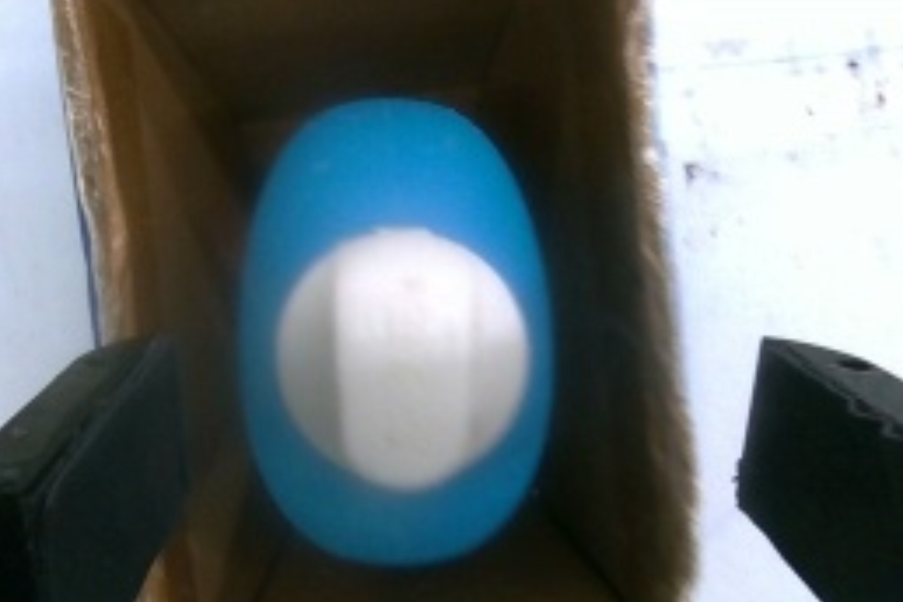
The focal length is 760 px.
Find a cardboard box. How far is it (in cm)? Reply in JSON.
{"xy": [246, 15], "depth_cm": 18.3}
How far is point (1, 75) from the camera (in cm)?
30.0
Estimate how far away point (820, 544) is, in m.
0.086
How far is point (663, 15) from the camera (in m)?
0.292
